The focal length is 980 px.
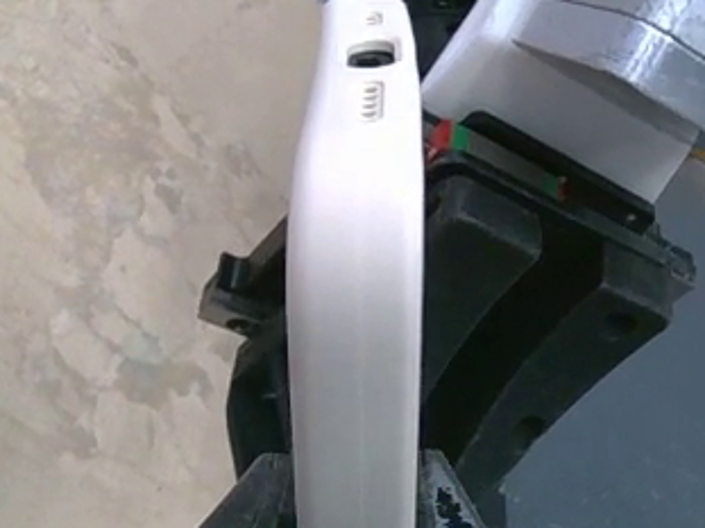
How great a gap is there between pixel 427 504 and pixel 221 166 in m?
0.494

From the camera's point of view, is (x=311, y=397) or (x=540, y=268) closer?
(x=311, y=397)

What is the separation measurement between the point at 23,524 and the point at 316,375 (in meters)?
0.348

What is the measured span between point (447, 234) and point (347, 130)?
95 mm

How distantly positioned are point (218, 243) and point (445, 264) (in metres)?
0.372

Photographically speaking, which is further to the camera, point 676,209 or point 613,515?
point 676,209

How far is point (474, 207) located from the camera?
182mm

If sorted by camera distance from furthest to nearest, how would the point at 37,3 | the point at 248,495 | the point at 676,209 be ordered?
1. the point at 676,209
2. the point at 37,3
3. the point at 248,495

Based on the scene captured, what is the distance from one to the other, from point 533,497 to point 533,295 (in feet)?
1.176

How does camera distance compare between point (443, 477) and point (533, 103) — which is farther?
point (533, 103)

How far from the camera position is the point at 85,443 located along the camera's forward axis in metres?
0.431

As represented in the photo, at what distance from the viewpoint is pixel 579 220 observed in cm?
19.5

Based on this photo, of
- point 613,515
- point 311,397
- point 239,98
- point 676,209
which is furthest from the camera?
point 676,209

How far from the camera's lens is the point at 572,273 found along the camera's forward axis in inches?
7.80

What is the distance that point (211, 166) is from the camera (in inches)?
23.14

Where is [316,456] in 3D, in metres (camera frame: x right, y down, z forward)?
(-0.003, 0.018, 0.089)

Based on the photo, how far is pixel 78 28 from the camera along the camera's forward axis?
0.608 meters

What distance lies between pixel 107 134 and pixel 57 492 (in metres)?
0.227

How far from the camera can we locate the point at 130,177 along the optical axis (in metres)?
0.548

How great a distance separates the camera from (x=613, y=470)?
1.907 feet

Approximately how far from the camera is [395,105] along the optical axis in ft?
0.302

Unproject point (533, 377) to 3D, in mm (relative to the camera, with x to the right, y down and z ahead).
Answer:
(39, 24, 206)

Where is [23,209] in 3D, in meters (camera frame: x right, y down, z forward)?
(-0.163, -0.027, 0.498)
